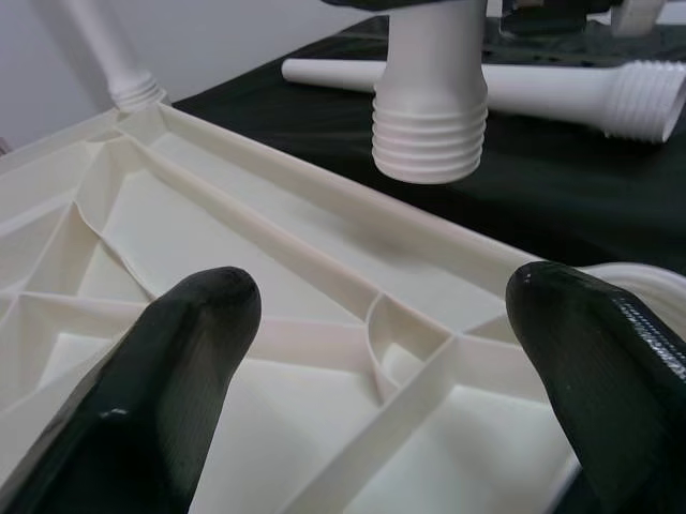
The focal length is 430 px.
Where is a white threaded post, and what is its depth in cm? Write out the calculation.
Location: (430, 104)
Edges: (376, 92), (486, 92)
Apparent size = 486 - 376 = 110 px
Physical size ~ 4.4 cm
Depth = focal length * physical size / apparent size = 430 * 4.4 / 110 = 17.2 cm
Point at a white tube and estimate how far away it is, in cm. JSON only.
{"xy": [108, 47], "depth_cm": 41.8}
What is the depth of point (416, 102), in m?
0.168
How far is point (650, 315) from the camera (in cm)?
6.8
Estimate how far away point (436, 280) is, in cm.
19.5
